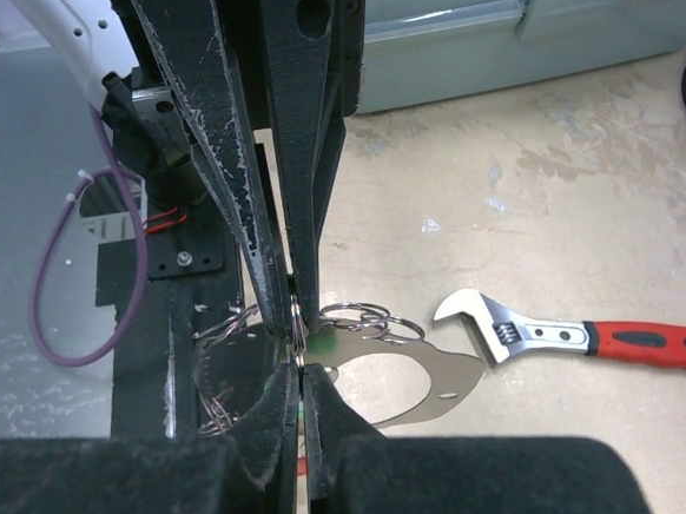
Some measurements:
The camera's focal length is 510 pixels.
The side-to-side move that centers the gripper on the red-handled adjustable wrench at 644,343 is 27 centimeters to the right.
